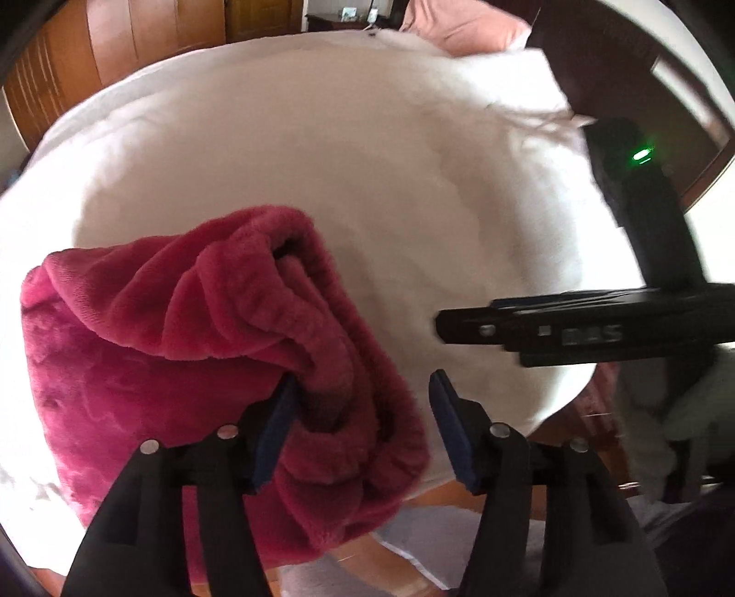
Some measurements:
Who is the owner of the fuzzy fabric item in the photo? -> The photo cannot show that.
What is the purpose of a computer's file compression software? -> It reduces the size of files so that they take up less storage space and can be transferred more quickly.
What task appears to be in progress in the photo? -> A plush red cloth appears to be being folded or handled with grippers.
Report the depth value at pixel [378, 244]. Measure in cm. -> Somewhere near 29.2 cm.
I'd like the distance from the camera to the white bed at [322, 160]. Measure in cm. -> It's roughly 32.1 cm from the lens.
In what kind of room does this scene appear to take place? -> The scene appears to take place in a bedroom.
Say the depth of pixel [359, 160]. Measure in cm. -> Its depth is about 32.9 cm.
